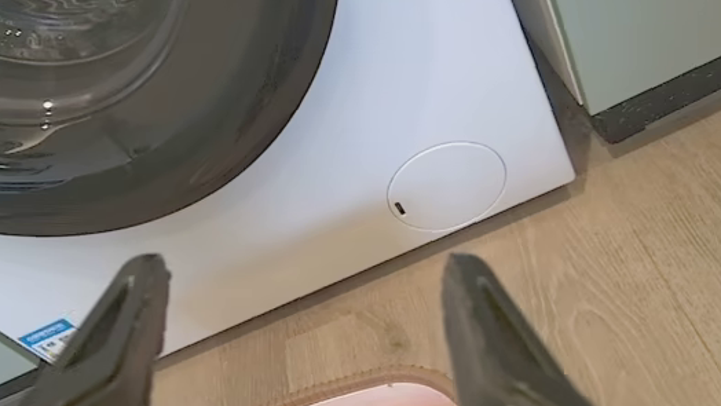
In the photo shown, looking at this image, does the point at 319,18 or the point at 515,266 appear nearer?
the point at 319,18

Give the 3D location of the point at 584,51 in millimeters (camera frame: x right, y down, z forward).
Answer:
(189, -130, 593)

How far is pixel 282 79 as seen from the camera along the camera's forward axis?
0.50 metres

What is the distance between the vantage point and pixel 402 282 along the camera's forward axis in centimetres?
72.7

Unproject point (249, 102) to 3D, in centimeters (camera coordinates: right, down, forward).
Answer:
(-8.5, -7.6, 50.7)

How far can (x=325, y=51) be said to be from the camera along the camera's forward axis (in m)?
0.49

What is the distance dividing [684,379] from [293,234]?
35.1cm

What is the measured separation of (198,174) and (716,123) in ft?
1.64

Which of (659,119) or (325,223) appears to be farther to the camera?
(659,119)

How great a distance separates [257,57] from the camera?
19.04 inches

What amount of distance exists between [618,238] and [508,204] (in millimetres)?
103

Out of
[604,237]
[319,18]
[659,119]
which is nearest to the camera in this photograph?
[319,18]

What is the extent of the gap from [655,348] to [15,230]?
0.54m

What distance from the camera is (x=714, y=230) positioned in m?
0.62

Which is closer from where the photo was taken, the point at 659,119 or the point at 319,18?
the point at 319,18

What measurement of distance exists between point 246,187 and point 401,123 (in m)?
0.15

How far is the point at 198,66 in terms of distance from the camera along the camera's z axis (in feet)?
1.62

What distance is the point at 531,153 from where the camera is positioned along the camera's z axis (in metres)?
0.65

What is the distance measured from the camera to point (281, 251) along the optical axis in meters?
0.68

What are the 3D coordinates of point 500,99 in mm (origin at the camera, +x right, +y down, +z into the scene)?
(119, -90, 596)

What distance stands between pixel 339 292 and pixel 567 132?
0.983 ft

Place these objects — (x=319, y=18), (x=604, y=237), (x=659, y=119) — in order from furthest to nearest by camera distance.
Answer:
(x=659, y=119) → (x=604, y=237) → (x=319, y=18)

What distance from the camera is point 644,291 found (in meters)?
0.61
